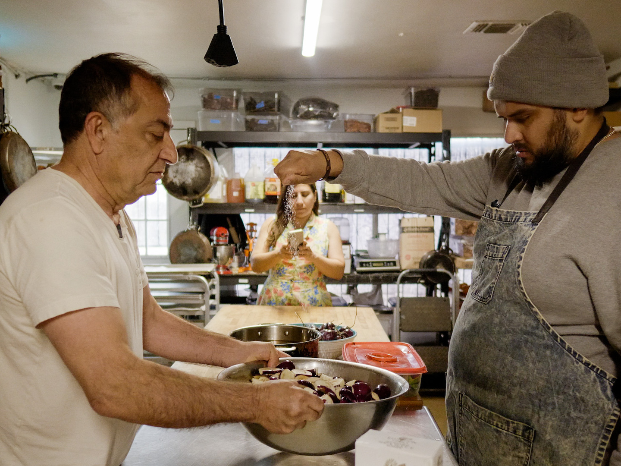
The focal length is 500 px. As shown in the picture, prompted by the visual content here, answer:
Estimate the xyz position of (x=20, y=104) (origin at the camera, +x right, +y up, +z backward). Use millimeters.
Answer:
(-3032, 1340, -5297)

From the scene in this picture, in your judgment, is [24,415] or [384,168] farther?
[384,168]

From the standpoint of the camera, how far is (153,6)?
141 inches

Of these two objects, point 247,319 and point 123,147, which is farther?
point 247,319

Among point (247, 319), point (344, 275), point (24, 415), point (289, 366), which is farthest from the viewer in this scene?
point (344, 275)

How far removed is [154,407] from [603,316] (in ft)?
3.31

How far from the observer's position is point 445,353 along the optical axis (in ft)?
15.0

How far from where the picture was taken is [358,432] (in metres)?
1.11

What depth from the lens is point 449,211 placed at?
1751 millimetres

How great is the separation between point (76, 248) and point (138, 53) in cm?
437

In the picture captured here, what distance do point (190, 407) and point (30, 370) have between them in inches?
14.0

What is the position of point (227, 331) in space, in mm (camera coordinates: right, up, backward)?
(-425, -509, -2580)

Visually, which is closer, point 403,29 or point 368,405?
point 368,405

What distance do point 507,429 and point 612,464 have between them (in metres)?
0.24

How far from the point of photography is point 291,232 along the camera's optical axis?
315cm

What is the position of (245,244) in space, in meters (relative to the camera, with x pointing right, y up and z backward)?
(-0.71, -0.13, -5.45)

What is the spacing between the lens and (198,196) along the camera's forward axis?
4563mm

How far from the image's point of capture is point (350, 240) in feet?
19.1

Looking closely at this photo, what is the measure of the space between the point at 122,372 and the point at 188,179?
147 inches

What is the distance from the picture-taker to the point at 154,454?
1.25 metres

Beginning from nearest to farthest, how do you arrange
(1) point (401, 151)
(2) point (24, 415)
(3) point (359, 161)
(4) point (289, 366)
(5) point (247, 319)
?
(2) point (24, 415), (4) point (289, 366), (3) point (359, 161), (5) point (247, 319), (1) point (401, 151)

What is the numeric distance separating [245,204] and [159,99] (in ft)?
12.6

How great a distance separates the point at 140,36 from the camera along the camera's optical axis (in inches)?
169
